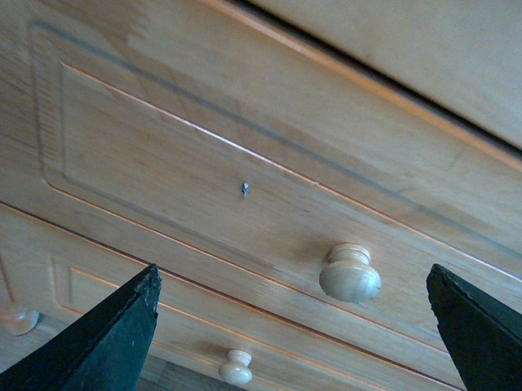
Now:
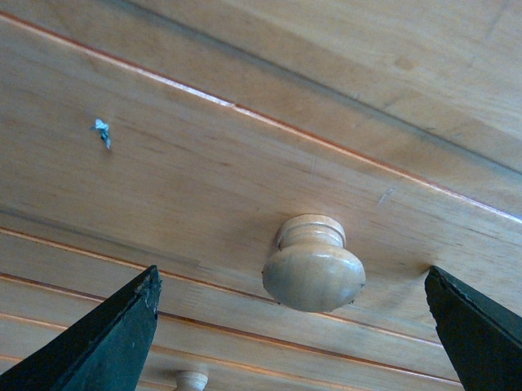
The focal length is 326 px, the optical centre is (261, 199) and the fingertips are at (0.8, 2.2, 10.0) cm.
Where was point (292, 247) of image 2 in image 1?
[340, 261]
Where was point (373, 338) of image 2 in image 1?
[384, 336]
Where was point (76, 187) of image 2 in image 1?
[214, 213]
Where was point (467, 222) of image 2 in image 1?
[447, 259]
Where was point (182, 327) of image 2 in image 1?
[246, 311]
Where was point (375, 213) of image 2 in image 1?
[390, 247]
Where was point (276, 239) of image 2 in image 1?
[327, 256]
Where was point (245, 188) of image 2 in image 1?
[315, 225]
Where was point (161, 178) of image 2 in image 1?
[267, 214]
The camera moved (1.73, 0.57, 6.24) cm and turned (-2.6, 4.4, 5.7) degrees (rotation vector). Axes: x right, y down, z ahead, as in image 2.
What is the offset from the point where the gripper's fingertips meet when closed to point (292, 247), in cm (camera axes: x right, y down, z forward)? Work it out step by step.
In image 1: (340, 261)
Lens distortion: small
With the camera's turn undone = (340, 261) rotated by (2.6, -4.4, -5.7) degrees = (318, 238)
Disparity in x = 318 - 292 = 26 px
Pixels from centre = 318 - 261 = 57 px
Depth = (focal length * move right - pixels from centre * move ahead) / disparity = (326 * 1.73 - 57 * 6.24) / 26 = (563.98 - 355.68) / 26 = 208.3 / 26 = 8.0 cm
Right of the camera = (x - centre x) * depth / focal length = (292 - 261) * 8.0 / 326 = 0.8 cm
Down from the camera = (y - centre y) * depth / focal length = (247 - 199) * 8.0 / 326 = 1.2 cm
From the fingertips = (right, down, depth) - fingertips = (0.8, 1.2, 8.0) - (0.8, 2.2, 10.0) = (0.0, -1.0, -2.0) cm
Would closing now pinch that exact spot? no
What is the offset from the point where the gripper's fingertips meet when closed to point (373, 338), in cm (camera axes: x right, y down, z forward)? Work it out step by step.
In image 1: (384, 336)
Lens distortion: small
With the camera's turn undone = (384, 336) rotated by (2.6, -4.4, -5.7) degrees = (366, 305)
Disparity in y = 305 - 338 = -33 px
Pixels from centre = 305 - 199 = 106 px
Depth = (focal length * move down - pixels from centre * move ahead) / disparity = (326 * 0.57 - 106 * 6.24) / (-33) = (185.82 - 661.44) / (-33) = -475.62 / (-33) = 14.4 cm
Right of the camera = (x - centre x) * depth / focal length = (373 - 261) * 14.4 / 326 = 4.9 cm
Down from the camera = (y - centre y) * depth / focal length = (338 - 199) * 14.4 / 326 = 6.1 cm
From the fingertips = (right, down, depth) - fingertips = (4.9, 6.1, 14.4) - (0.8, 2.2, 10.0) = (4.1, 3.9, 4.4) cm
Would closing now pinch that exact spot? no
